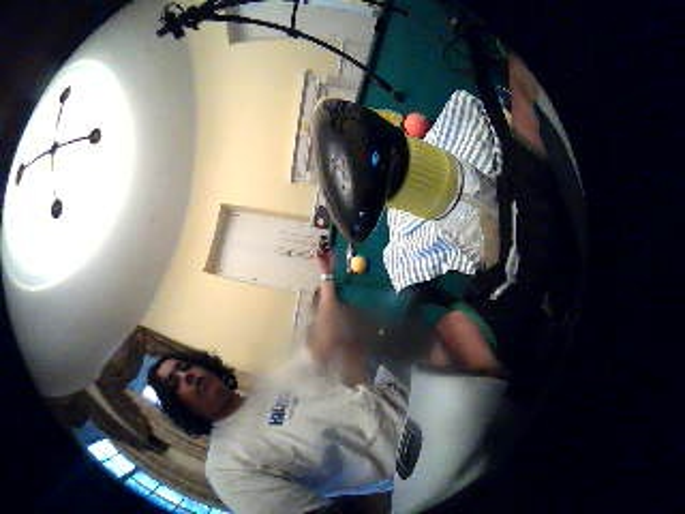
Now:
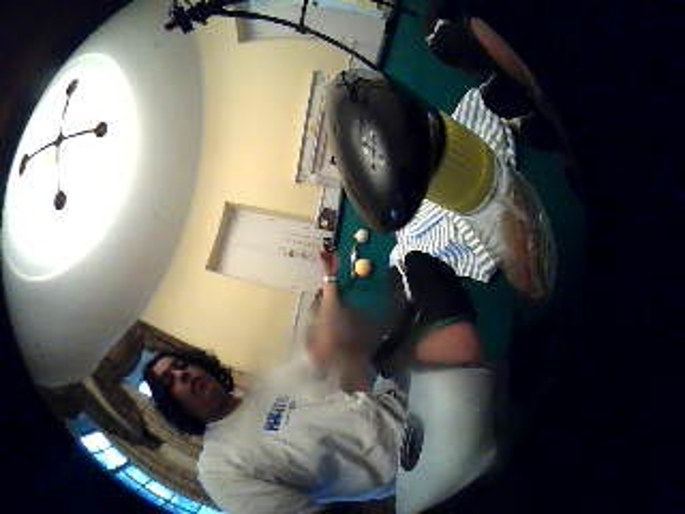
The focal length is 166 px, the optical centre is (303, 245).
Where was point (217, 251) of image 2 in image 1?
[214, 253]
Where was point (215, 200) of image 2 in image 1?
[210, 202]
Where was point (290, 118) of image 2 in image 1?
[283, 117]
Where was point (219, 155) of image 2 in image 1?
[214, 156]
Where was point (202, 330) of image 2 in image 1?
[203, 332]
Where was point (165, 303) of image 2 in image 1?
[165, 306]
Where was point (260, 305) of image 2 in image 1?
[259, 305]
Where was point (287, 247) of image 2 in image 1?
[285, 247]
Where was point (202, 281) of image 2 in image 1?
[201, 283]
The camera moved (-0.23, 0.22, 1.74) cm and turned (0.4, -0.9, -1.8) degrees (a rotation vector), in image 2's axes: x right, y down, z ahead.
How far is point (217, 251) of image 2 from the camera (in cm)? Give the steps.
In image 1: (214, 253)
Lens distortion: too large to triangulate
Depth: about 306.0 cm
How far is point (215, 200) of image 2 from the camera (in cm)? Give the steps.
In image 1: (210, 202)
Lens distortion: too large to triangulate
Depth: about 320.6 cm
